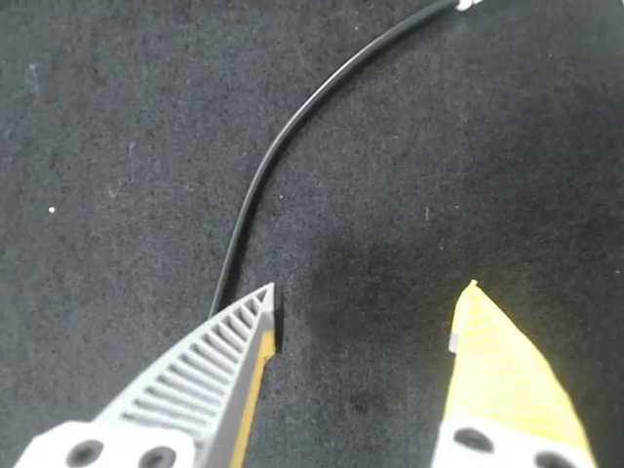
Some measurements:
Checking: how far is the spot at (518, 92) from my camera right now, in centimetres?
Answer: 13.6
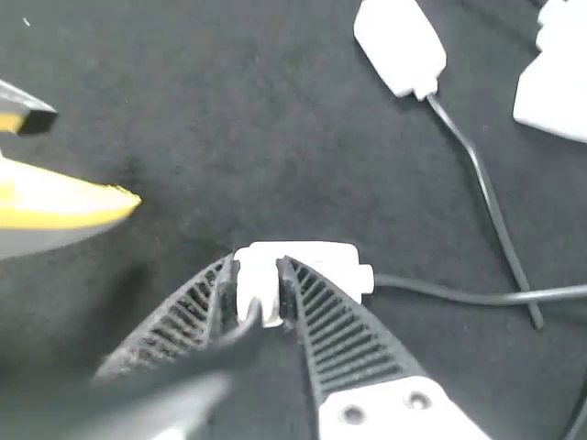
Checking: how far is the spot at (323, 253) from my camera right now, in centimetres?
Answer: 18.5
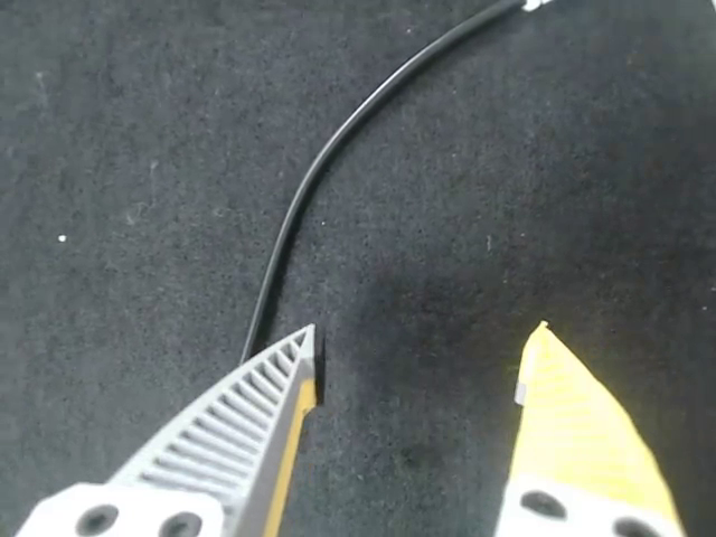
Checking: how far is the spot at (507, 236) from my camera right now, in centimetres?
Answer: 14.1
